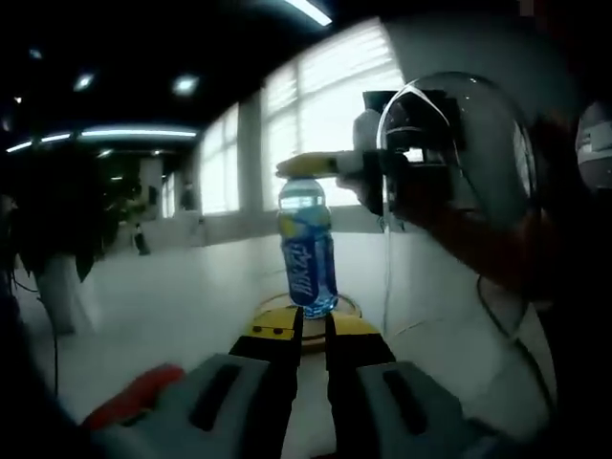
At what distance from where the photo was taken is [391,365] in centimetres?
5.5

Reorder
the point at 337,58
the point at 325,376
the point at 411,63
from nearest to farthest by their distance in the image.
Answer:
the point at 325,376
the point at 411,63
the point at 337,58

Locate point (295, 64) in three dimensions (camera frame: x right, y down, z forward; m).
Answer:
(-0.191, -2.001, 1.977)

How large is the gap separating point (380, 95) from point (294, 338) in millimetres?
1361

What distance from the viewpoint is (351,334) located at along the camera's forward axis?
0.083 m

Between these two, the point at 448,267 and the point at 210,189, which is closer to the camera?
the point at 448,267

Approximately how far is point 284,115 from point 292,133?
0.312 m

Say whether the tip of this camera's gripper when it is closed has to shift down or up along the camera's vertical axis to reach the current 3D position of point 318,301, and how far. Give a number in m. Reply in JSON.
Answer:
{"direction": "down", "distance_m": 0.053}

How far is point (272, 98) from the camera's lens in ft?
7.615

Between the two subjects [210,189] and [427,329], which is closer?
[427,329]

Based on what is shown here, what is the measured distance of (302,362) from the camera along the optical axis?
7.46 inches

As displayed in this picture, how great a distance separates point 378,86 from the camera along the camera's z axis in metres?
1.392

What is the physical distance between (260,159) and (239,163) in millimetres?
576

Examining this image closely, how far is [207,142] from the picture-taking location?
380.0 cm

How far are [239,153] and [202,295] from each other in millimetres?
2964

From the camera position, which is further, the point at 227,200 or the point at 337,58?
the point at 227,200

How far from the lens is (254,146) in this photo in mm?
2629

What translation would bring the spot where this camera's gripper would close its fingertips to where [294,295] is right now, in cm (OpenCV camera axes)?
(-2.0, 4.7, 13.4)

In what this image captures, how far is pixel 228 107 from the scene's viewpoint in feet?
10.330

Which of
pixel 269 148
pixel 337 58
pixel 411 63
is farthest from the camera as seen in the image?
pixel 269 148

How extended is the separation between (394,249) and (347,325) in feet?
2.308

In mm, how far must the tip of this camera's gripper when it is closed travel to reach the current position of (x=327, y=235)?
141

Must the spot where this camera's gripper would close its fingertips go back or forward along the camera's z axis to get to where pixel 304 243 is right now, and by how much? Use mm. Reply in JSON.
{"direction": "forward", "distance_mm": 121}

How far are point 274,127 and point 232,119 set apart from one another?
132.5 cm

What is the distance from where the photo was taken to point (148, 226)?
953 mm

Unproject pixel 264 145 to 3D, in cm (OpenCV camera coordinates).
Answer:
(-61.6, -101.5, 248.9)

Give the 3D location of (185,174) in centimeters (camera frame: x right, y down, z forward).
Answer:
(-327.4, -124.9, 440.7)
